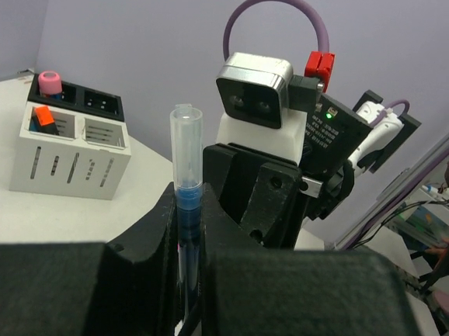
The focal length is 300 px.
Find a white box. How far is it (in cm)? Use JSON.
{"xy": [81, 162], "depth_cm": 55.0}
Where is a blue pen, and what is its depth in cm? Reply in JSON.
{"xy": [186, 119], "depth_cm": 10.4}
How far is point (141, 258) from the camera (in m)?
0.063
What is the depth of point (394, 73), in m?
0.644
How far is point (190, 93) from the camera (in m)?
0.804
